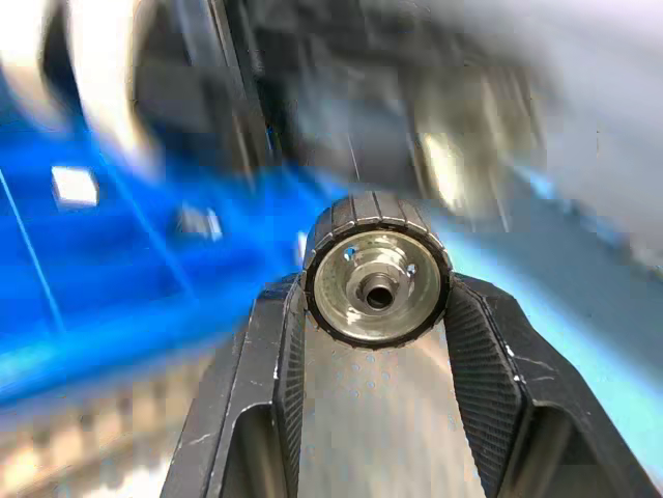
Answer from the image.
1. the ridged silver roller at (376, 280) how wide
3.2 cm
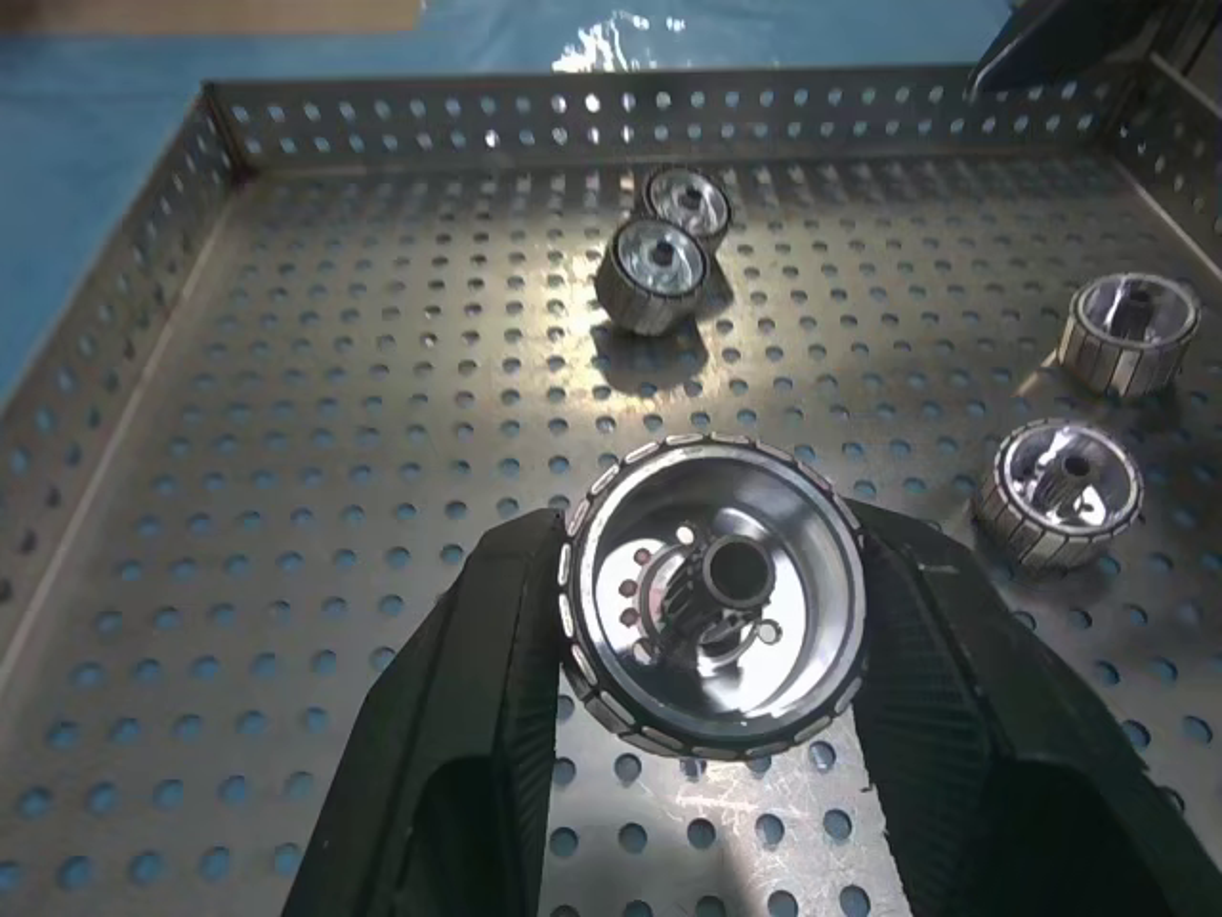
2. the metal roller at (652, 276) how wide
3.3 cm
